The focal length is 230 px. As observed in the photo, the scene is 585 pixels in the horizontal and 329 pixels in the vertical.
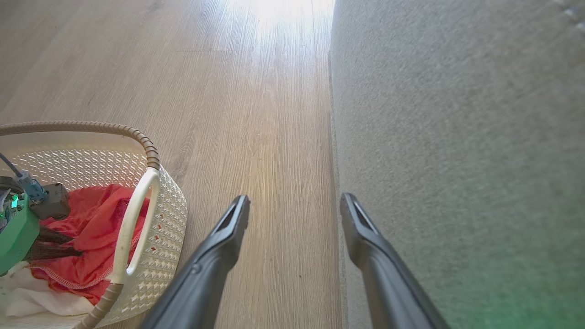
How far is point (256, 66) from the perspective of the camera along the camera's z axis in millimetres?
521

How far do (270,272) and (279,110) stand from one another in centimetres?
29.9

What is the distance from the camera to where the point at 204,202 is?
0.377 meters

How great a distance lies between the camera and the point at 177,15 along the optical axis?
624 mm

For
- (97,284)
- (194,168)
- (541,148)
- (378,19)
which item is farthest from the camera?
(194,168)

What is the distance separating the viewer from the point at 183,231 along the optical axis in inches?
13.41

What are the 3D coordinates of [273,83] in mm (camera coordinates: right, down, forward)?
(-41, -176, 496)

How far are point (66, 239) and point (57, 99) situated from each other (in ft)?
1.334

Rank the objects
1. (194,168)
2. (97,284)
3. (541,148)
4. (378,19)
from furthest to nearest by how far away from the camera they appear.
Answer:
(194,168) → (97,284) → (378,19) → (541,148)

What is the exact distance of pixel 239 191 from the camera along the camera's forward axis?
385 millimetres

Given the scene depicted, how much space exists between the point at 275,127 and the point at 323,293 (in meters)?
0.293

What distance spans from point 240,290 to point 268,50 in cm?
50.9

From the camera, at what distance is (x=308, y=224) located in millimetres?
358

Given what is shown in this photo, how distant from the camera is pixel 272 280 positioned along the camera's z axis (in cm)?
32.3

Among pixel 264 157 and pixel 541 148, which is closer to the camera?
pixel 541 148

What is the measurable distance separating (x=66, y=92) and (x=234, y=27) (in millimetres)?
430

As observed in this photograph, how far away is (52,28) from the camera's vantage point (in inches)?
24.97

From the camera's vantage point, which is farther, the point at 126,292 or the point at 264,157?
the point at 264,157

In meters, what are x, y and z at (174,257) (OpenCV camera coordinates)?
(-0.162, 0.131, 0.312)

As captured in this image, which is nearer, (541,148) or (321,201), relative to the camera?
(541,148)

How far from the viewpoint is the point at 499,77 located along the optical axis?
0.239 ft

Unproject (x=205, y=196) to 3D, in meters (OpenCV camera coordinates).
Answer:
(-0.145, 0.056, 0.382)

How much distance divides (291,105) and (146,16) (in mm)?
540
